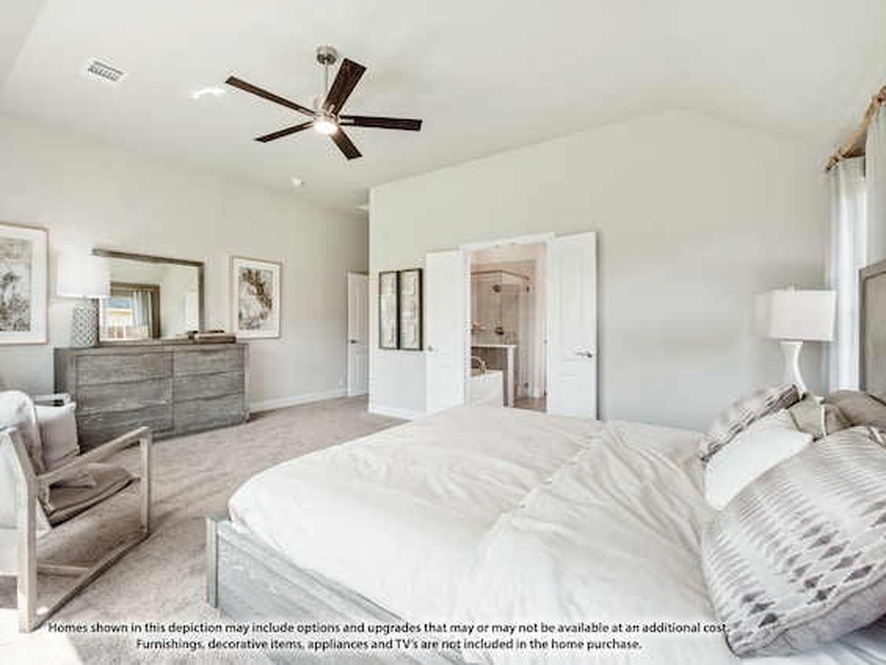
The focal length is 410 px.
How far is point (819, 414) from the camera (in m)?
1.330
